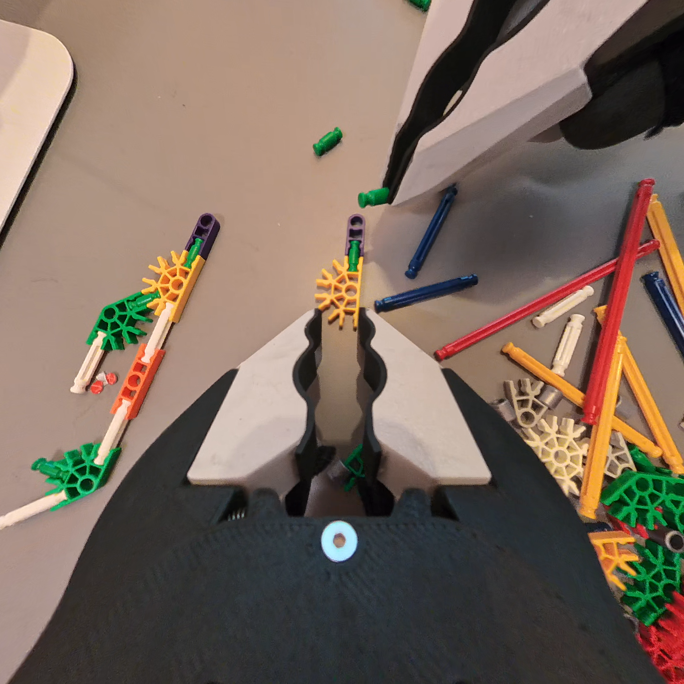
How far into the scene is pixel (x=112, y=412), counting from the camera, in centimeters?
Looks like 14.5 cm.
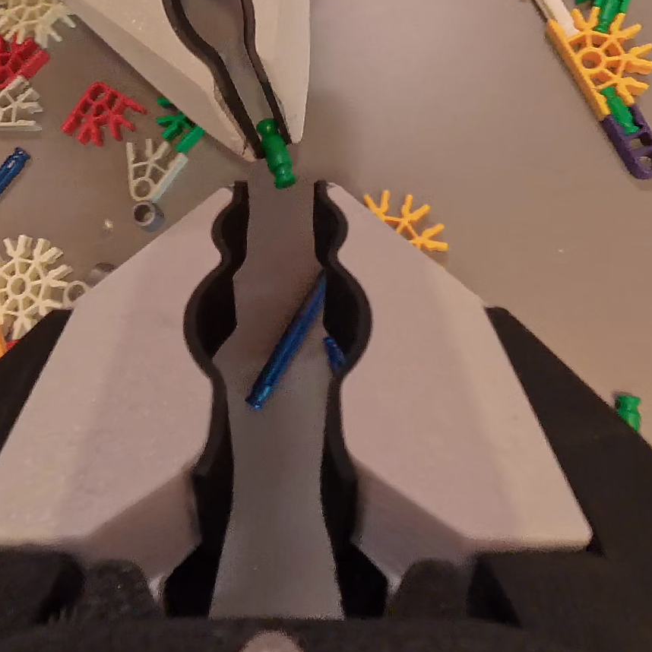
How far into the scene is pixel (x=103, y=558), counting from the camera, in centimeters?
Looks like 6.5 cm.
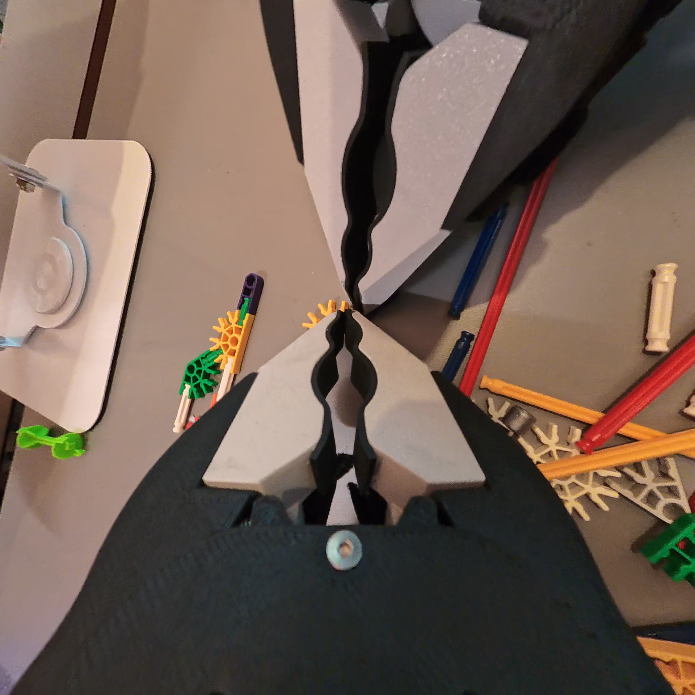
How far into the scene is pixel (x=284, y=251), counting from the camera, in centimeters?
Looks like 17.4 cm.
